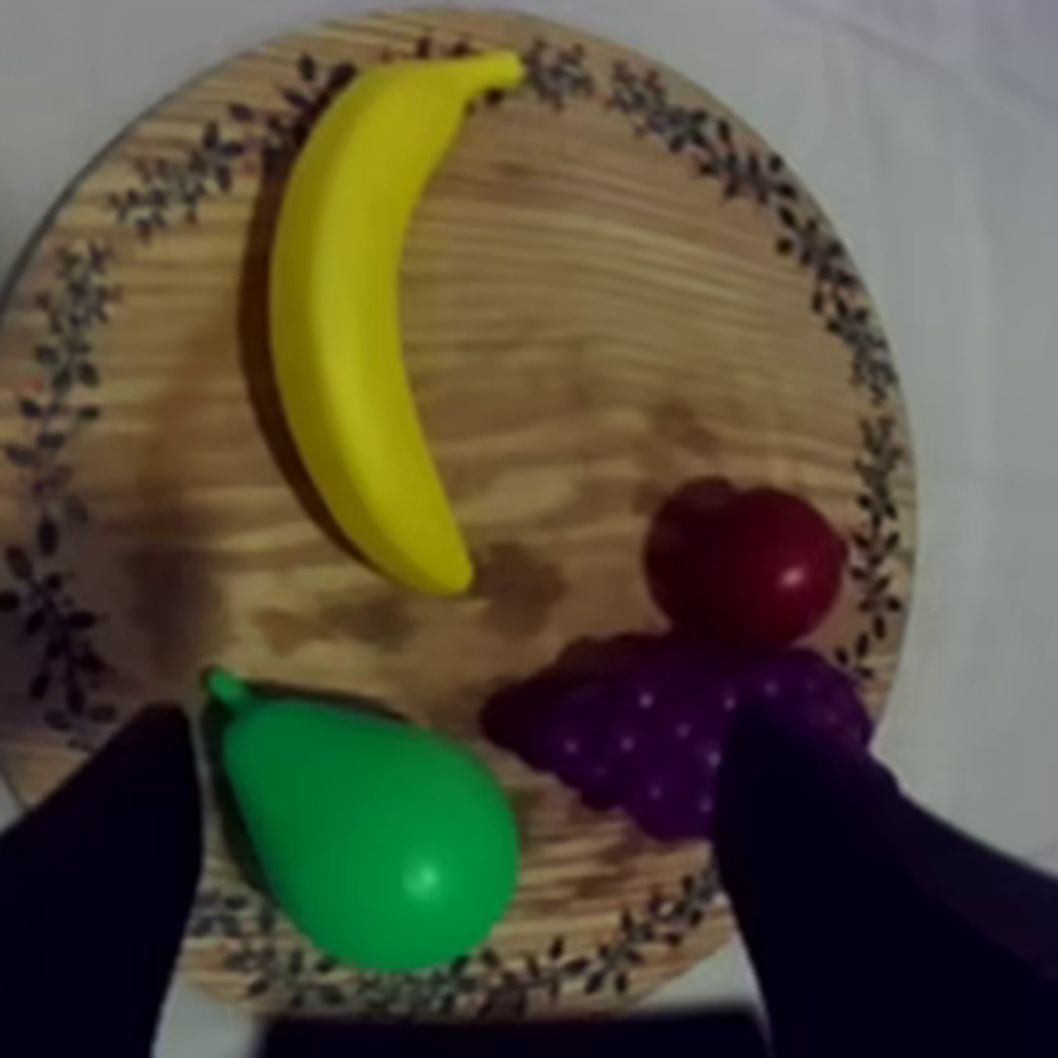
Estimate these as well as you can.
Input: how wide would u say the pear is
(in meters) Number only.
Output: 0.077
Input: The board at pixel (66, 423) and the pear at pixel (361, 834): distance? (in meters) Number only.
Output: 0.130
